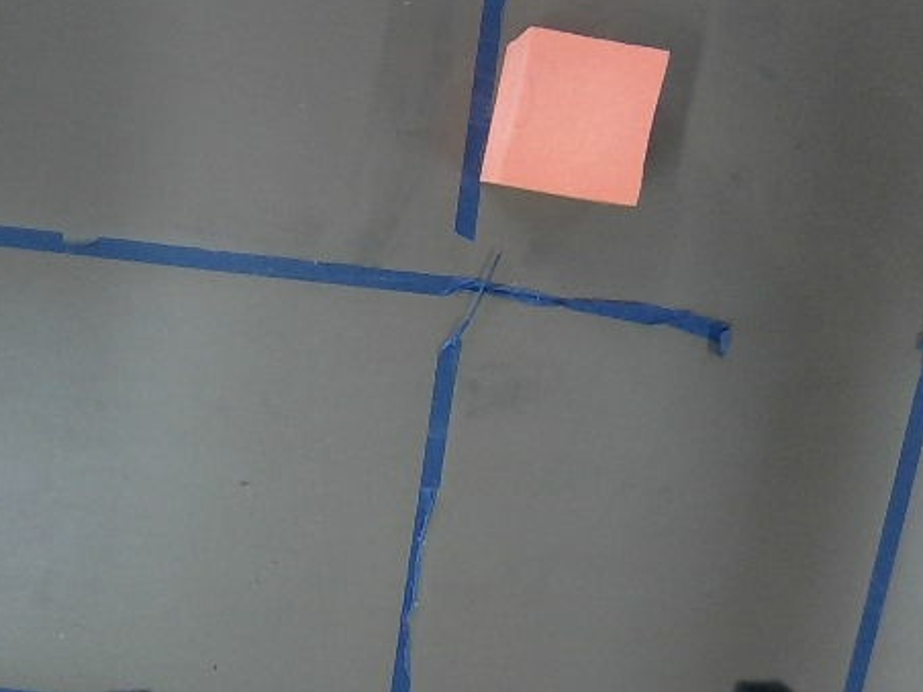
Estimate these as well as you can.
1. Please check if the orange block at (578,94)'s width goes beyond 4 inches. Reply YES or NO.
NO
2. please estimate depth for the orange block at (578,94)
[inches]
That's 15.0 inches.
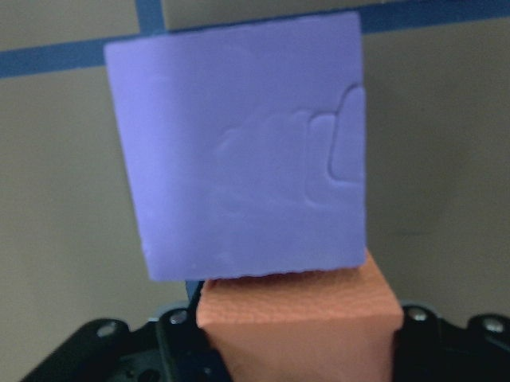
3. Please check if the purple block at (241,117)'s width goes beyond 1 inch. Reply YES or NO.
YES
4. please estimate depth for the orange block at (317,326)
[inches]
That's 4.0 inches.
